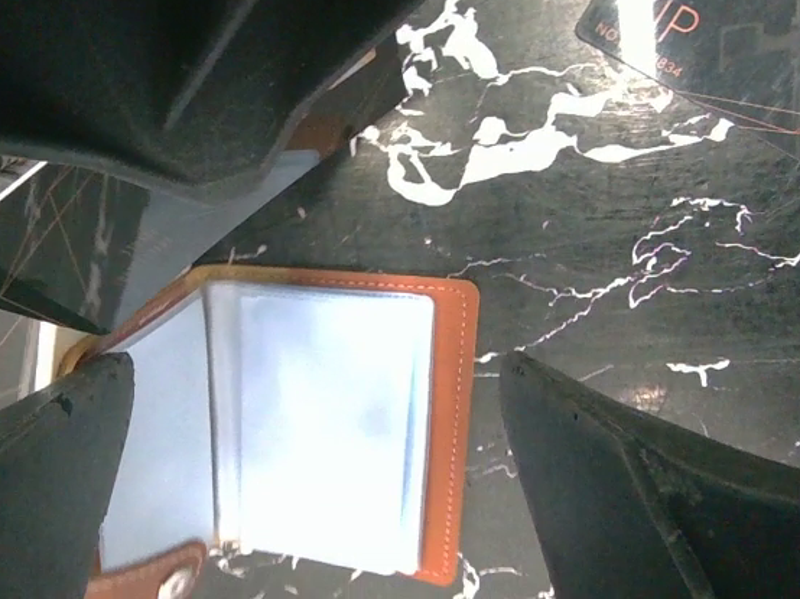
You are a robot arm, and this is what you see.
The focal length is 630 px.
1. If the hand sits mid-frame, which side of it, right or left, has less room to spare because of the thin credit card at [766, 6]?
Right.
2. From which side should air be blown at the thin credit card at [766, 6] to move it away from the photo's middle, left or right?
Left.
